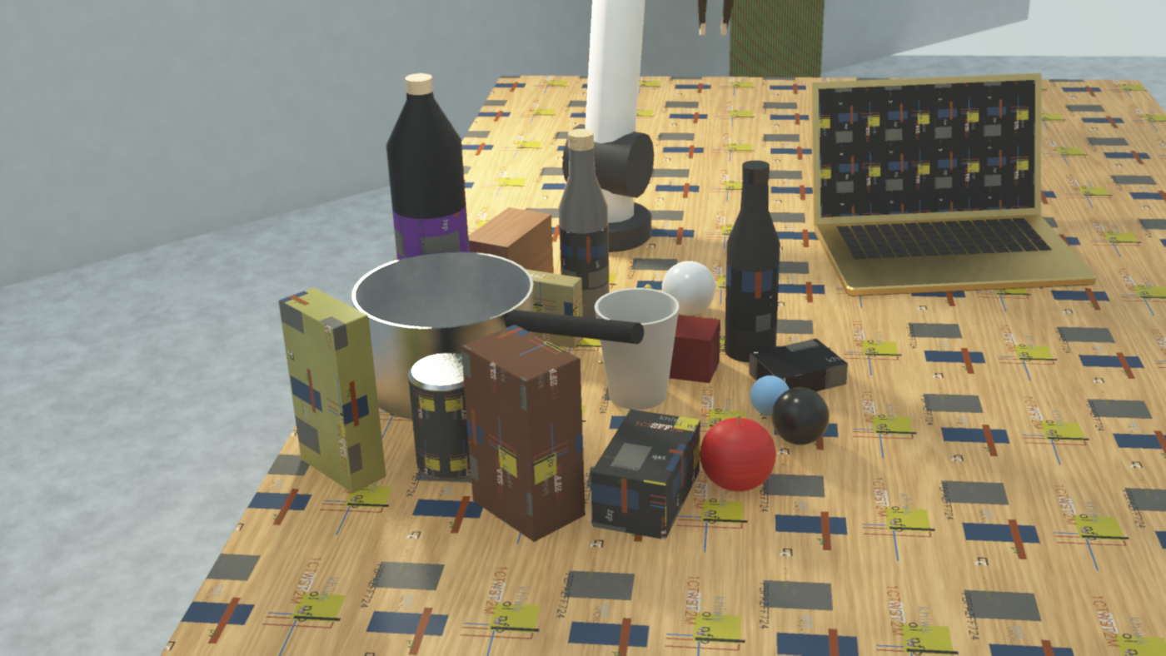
depth check: the spot at [167, 322] vs the ball located at [767, 393], which is farther
spot at [167, 322]
The pot located at [451, 302] is less than 0.9 m from camera, true? (yes/no)
No
Need depth of the block located at [695, 349] from the camera. (in metres) Leave out the unit.
1.53
